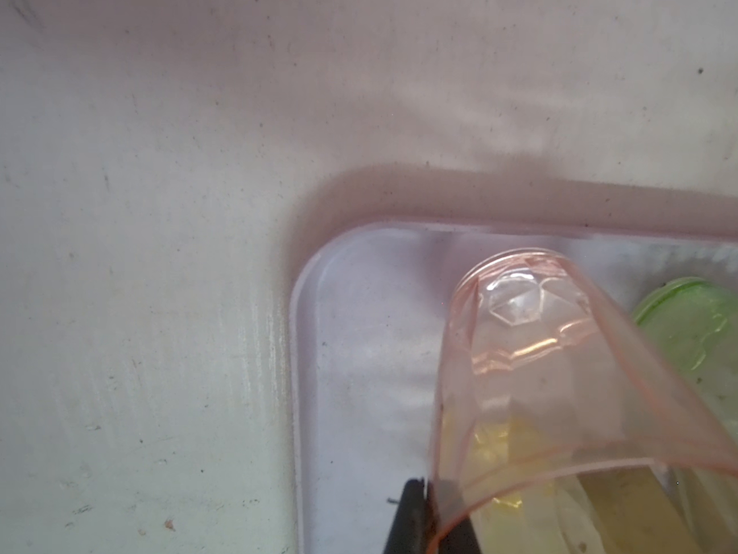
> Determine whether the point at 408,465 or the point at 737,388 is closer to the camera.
the point at 737,388
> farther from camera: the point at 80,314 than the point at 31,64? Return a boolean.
true
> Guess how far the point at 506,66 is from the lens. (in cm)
11.5 centimetres
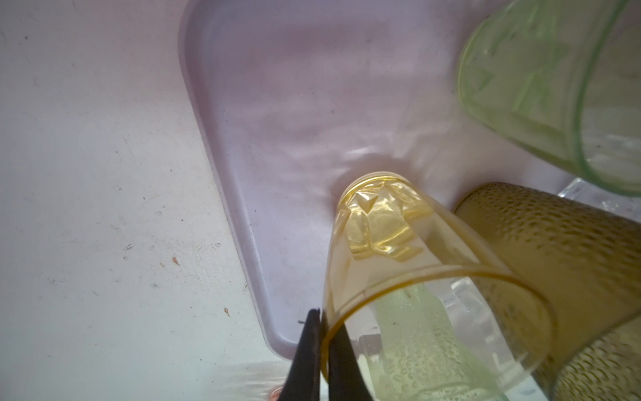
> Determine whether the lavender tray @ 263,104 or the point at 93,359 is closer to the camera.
the lavender tray @ 263,104
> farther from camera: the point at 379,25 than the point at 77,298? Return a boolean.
false
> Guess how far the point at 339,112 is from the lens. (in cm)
13.2 centimetres
